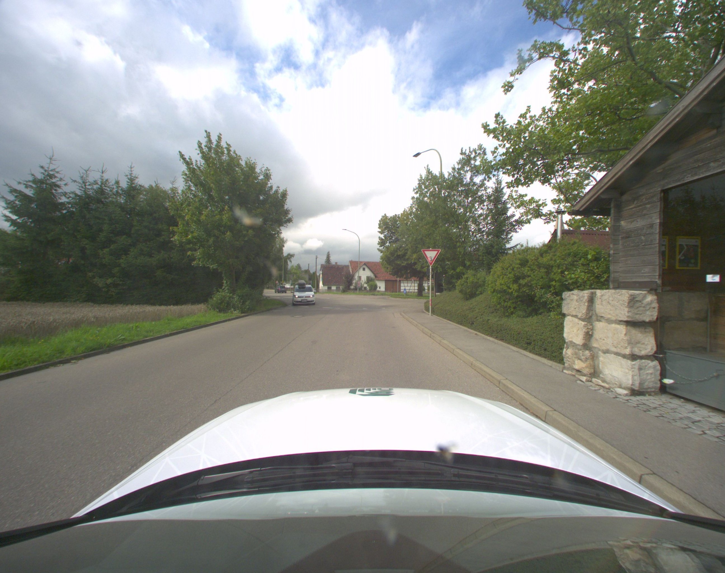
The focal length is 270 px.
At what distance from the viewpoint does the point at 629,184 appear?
12.4ft

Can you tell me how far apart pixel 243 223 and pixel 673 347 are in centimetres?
1503

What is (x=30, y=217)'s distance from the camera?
53.6 ft

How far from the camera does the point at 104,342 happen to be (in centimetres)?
650

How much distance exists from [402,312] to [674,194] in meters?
10.6

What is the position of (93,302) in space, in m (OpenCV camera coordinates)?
(-17.32, 1.10, 17.14)

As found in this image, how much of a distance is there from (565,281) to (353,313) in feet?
35.4

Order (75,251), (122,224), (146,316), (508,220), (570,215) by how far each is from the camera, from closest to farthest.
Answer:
(570,215), (146,316), (508,220), (75,251), (122,224)

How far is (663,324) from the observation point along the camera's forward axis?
404 cm

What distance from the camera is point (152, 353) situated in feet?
20.4

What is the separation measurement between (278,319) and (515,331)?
9.87 metres

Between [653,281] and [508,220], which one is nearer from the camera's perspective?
[653,281]

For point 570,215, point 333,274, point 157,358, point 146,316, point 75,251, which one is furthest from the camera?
point 333,274

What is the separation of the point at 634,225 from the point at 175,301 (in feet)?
71.8

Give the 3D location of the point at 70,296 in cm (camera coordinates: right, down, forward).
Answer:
(-1863, 74, 1698)

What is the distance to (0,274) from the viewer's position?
16621 millimetres

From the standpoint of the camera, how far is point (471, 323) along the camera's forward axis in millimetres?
8215

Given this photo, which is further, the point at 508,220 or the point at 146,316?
the point at 508,220

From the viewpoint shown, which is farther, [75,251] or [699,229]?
[75,251]

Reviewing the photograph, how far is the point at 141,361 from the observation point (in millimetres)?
5615

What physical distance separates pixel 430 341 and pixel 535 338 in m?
2.80

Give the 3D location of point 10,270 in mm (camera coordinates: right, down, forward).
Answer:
(-22199, -914, 16876)

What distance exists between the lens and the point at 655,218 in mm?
3979
